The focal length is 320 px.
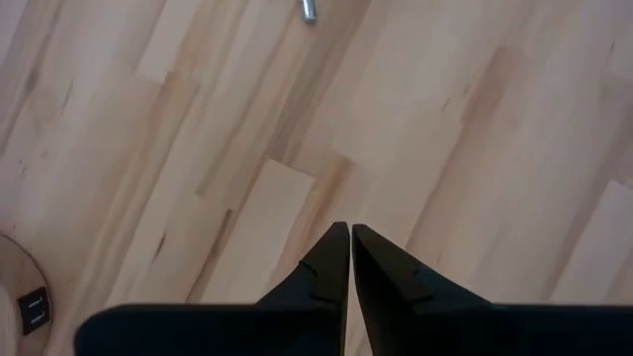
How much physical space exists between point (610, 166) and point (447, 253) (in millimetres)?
160

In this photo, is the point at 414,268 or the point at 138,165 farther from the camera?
the point at 138,165

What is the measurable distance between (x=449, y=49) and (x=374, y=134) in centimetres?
9.2

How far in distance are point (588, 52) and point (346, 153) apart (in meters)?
0.220

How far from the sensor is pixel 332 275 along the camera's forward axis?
0.068 meters

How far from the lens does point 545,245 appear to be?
27.4 cm

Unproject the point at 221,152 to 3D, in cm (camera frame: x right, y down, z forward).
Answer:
(-7.7, -2.3, 25.3)

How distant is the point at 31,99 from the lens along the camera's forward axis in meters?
0.242

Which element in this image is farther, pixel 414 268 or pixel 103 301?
pixel 103 301

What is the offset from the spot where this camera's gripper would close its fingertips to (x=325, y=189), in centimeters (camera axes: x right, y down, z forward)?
(-0.4, -1.3, 15.0)

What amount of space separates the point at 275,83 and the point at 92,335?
23.7 cm

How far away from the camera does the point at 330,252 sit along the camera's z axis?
0.080 m

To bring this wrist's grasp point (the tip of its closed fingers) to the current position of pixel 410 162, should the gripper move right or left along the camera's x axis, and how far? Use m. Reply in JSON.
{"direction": "right", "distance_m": 0.065}

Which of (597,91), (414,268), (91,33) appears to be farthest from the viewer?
(597,91)

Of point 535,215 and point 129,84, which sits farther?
point 535,215

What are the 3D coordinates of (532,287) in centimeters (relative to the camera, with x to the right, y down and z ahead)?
(18.6, 9.2, 27.6)

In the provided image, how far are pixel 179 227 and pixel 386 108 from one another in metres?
0.192

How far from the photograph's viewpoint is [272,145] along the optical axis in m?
0.255

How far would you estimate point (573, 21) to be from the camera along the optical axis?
26.1 cm

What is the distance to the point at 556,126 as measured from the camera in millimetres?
267

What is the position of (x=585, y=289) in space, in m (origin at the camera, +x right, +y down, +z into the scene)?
(0.235, 0.095, 0.279)

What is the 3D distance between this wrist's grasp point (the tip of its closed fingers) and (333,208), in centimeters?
15.2

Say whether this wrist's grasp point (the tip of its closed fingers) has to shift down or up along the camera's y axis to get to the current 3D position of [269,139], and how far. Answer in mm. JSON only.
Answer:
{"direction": "up", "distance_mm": 52}

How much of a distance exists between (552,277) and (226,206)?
286 millimetres

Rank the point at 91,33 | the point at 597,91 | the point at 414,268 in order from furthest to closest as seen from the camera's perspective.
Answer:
the point at 597,91 > the point at 91,33 > the point at 414,268

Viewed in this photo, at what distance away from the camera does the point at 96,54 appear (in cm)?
24.2

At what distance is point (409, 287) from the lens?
0.207 feet
